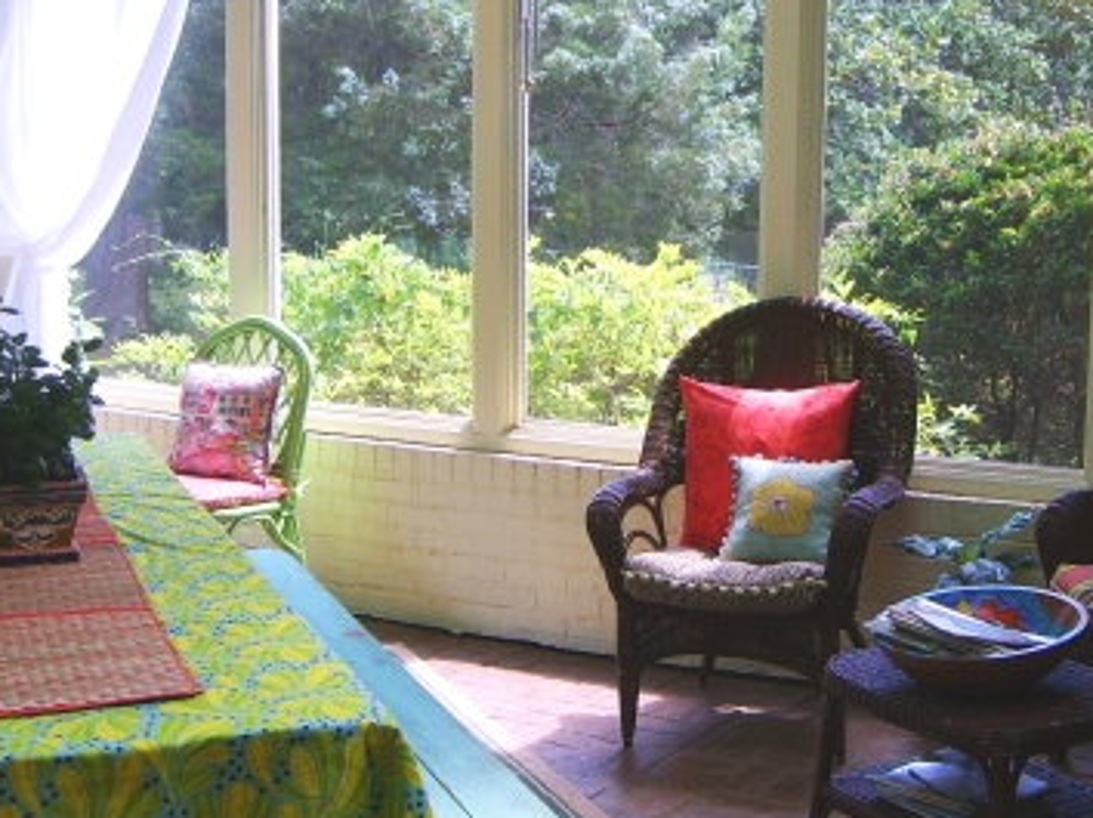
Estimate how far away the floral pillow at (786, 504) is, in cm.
445.3
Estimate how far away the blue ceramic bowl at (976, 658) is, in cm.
341.3
